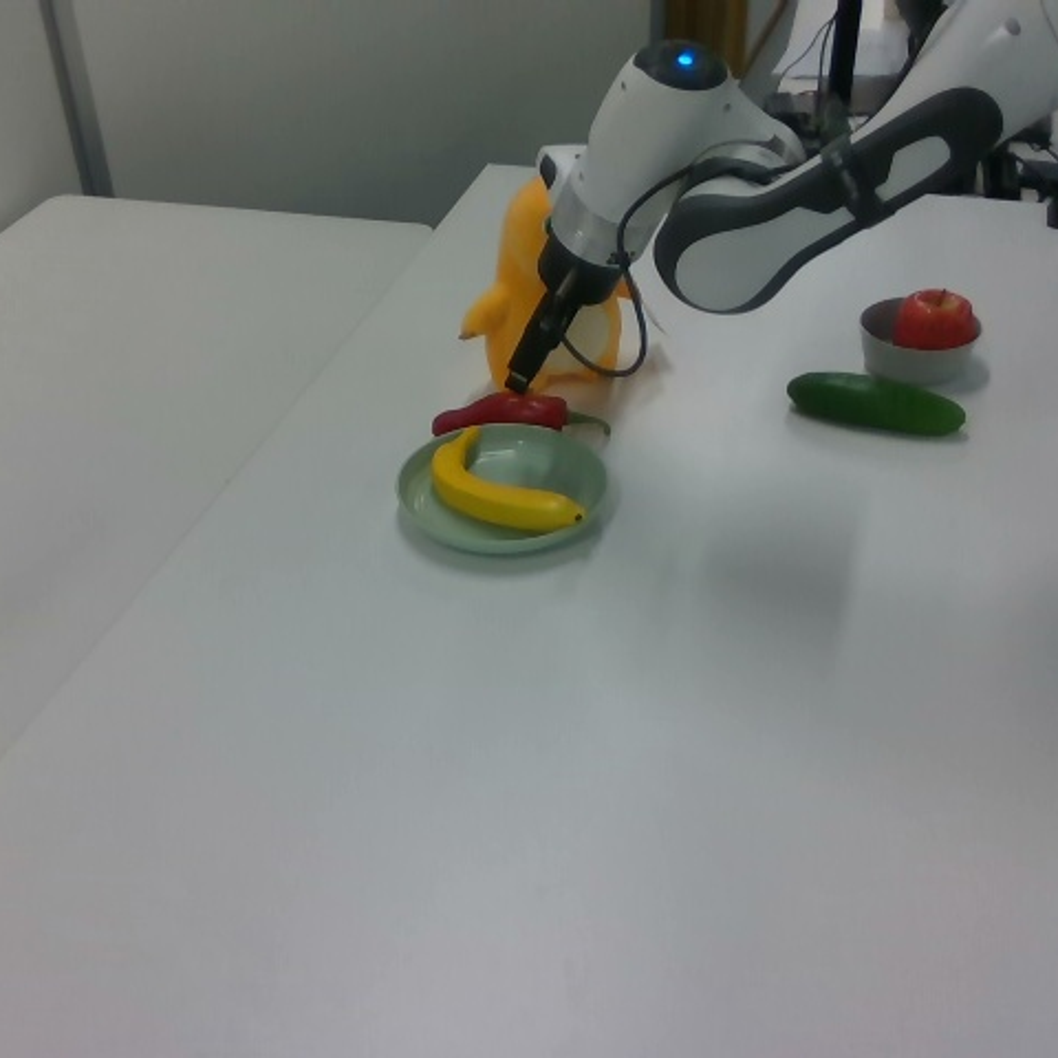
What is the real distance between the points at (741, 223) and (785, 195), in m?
0.037
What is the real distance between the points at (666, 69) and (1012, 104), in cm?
24.7
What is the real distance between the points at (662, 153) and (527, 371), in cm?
24.4
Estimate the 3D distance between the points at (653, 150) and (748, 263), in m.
0.124
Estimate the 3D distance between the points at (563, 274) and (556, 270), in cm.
0.7
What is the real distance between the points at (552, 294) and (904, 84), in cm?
35.4
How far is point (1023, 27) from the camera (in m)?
0.881
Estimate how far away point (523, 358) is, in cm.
122.2
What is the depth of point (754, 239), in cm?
98.3
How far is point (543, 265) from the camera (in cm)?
118.6
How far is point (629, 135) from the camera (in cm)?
104.1
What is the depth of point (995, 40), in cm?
89.0
